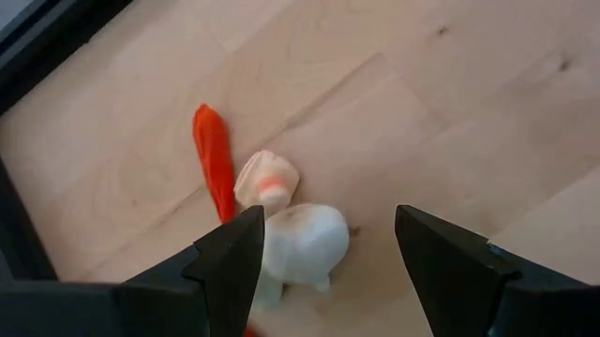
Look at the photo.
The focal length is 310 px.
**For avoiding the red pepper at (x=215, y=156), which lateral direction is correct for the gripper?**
right

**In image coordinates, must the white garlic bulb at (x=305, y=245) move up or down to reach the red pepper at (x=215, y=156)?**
up

